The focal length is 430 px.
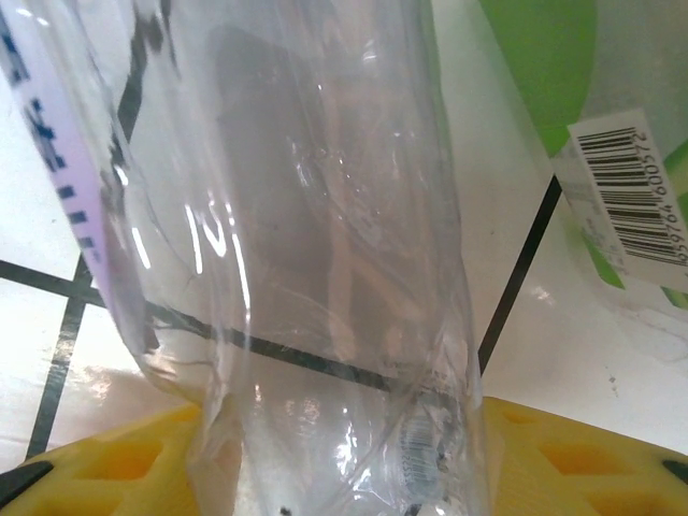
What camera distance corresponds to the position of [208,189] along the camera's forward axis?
95 mm

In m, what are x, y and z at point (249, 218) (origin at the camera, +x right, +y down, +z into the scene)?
(-0.021, -0.010, 0.097)

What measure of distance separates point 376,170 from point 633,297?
6.2 cm

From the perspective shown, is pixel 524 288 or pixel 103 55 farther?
pixel 524 288

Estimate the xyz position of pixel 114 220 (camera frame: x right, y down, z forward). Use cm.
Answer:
(-5.1, -0.9, 9.5)

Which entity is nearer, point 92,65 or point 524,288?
point 92,65

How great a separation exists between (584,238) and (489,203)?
23 mm

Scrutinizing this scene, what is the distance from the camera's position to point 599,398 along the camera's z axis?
11.8cm

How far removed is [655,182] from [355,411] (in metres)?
0.080

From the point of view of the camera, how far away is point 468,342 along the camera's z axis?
108mm

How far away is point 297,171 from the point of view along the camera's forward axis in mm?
96

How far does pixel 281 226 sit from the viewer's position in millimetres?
98

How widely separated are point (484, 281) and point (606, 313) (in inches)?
1.44

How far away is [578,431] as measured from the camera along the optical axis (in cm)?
7.1

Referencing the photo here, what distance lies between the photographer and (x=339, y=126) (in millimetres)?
95

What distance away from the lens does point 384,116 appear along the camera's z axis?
96 mm
